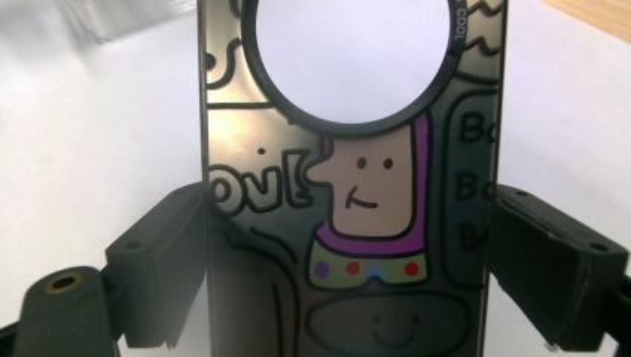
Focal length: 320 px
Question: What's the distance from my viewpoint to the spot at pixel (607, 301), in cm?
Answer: 6.2 cm

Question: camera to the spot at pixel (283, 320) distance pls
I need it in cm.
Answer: 7.9 cm

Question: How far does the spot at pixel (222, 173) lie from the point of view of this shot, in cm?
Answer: 7.4 cm

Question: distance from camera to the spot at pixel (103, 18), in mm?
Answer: 275 mm

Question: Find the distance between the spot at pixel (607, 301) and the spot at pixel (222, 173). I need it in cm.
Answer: 8.2 cm

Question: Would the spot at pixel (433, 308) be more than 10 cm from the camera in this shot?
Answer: No

